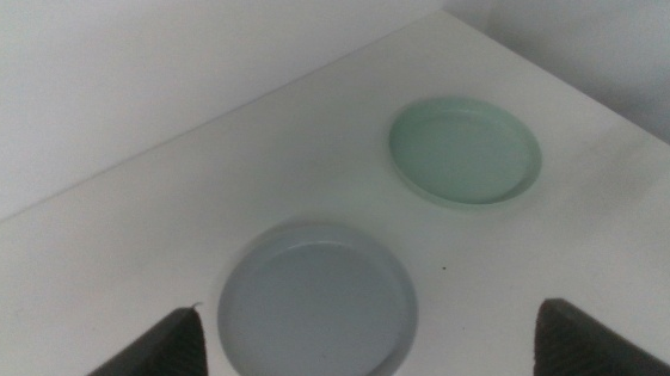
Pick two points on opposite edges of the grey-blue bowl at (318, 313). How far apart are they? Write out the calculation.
True span ≈ 19.1 cm
Opposite edges: (244, 258), (391, 373)
Span in pixels = √((391 − 244)² + (373 − 258)²) = 187 px
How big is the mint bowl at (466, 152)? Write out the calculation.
True span ≈ 19.2 cm
Opposite edges: (390, 128), (538, 172)
Span in pixels = √((538 − 390)² + (172 − 128)²) = 154 px
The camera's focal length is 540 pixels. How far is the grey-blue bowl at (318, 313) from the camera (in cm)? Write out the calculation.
Depth = focal length × true span / span in pixels = 540 × 19.1 / 187 = 55.2 cm
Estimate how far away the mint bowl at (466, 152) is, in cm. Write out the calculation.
Depth = focal length × true span / span in pixels = 540 × 19.2 / 154 = 67.3 cm
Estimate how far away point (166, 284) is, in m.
0.560
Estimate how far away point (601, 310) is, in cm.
54.9
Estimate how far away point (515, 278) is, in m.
0.572
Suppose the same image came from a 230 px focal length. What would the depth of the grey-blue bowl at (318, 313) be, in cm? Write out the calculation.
Depth = focal length × true span / span in pixels = 230 × 19.1 / 187 = 23.5 cm
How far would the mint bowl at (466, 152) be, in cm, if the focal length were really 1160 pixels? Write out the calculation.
Depth = focal length × true span / span in pixels = 1160 × 19.2 / 154 = 144.6 cm
